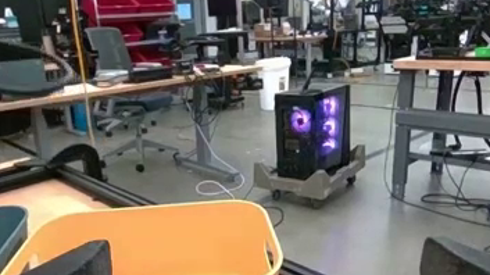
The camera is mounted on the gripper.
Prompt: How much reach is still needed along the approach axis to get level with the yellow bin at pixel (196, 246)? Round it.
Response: 12 in

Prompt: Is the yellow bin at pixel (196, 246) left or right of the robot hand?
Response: left

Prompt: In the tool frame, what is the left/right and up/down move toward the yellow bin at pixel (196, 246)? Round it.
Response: 1 in left, 6 in down

